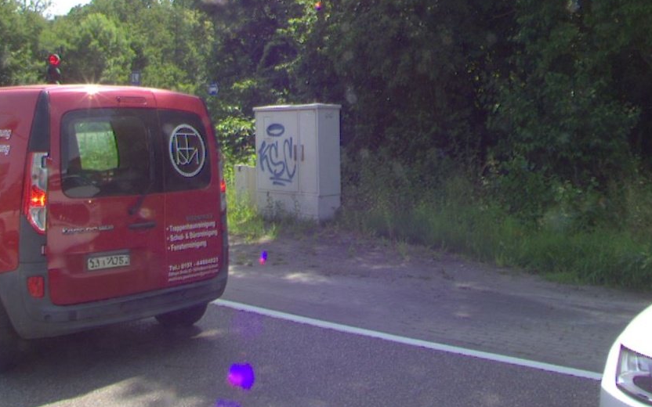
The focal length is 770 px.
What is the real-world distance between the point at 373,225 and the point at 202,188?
5.04 meters

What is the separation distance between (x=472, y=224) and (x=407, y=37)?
354 centimetres

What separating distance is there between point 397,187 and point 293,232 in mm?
2268

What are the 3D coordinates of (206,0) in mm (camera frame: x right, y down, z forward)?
(-3167, -5160, 19838)

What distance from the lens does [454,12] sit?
1351 cm

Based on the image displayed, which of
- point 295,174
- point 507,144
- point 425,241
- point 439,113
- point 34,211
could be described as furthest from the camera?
point 439,113

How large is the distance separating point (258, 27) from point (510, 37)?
7721 mm

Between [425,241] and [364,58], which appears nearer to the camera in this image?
[425,241]

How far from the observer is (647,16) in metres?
10.3

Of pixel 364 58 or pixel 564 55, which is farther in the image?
pixel 364 58

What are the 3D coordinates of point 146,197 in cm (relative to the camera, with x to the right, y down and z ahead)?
(-116, -4, 491)

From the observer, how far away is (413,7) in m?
12.5

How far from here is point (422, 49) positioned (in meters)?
12.1

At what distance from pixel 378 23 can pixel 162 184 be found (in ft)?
26.6

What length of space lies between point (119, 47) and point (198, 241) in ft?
208

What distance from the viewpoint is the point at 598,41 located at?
11140 millimetres

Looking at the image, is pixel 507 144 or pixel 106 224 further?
pixel 507 144

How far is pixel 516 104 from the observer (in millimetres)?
11103

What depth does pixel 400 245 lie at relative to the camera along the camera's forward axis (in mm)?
9536

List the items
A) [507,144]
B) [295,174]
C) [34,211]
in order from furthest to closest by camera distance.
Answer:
[507,144] → [295,174] → [34,211]

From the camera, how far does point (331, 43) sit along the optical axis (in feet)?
41.8

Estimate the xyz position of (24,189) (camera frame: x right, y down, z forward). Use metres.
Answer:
(-1.78, -0.08, 4.47)

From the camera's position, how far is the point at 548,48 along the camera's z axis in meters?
11.4
